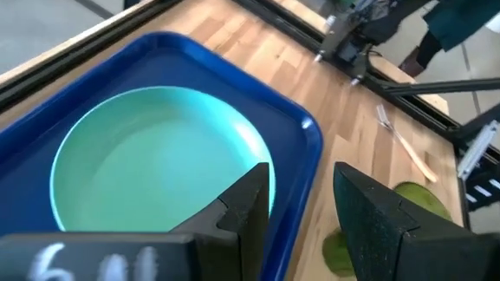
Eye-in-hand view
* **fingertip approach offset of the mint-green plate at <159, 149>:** 24.6 cm
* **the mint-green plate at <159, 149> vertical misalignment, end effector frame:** Down: 10.1 cm
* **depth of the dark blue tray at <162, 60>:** 47.4 cm
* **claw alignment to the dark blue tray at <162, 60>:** Left: 21.0 cm, up: 0.1 cm
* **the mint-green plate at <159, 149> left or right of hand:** Left
